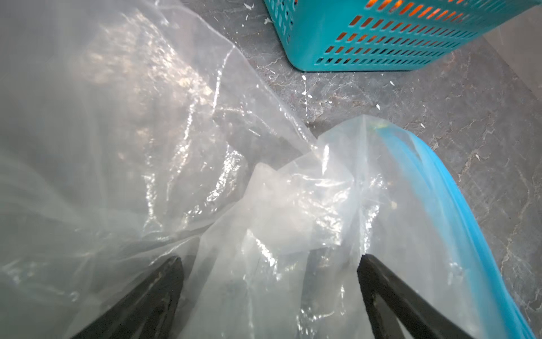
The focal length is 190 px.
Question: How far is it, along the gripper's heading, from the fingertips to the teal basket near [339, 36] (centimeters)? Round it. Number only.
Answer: 11

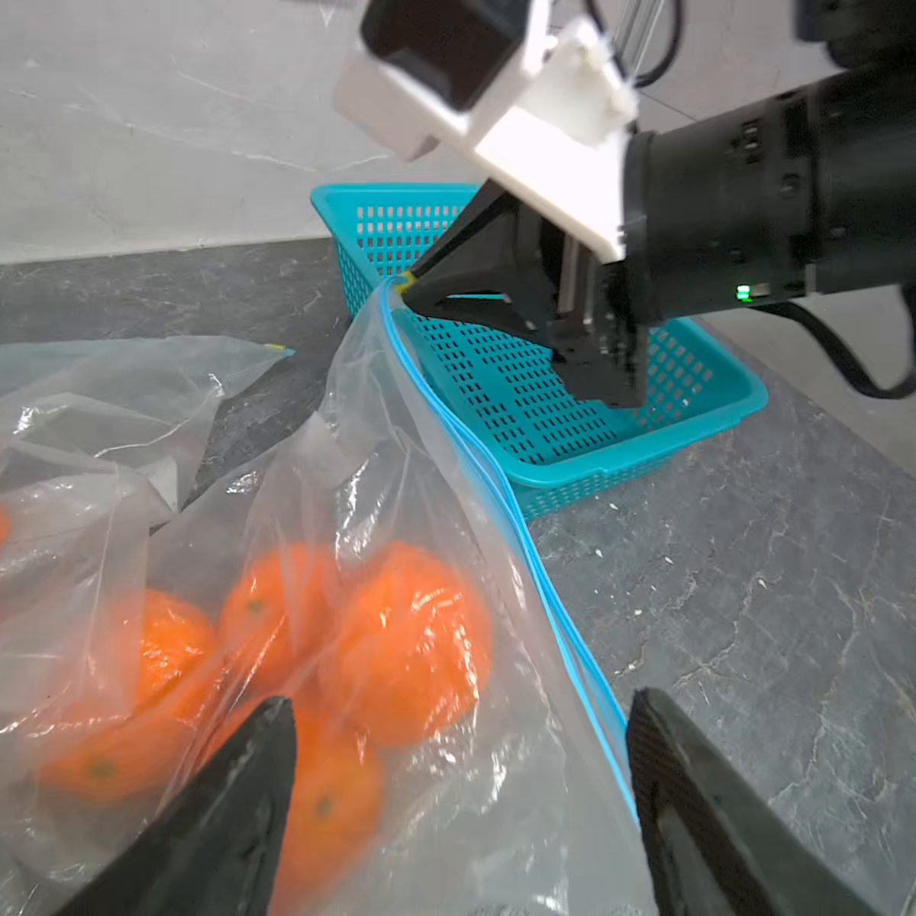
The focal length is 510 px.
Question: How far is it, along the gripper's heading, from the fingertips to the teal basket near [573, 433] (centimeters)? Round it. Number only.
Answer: 35

